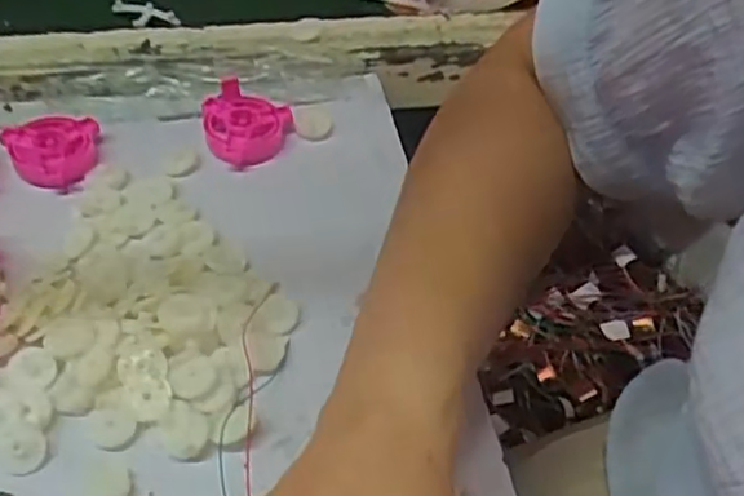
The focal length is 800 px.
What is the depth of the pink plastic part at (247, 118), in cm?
50.0
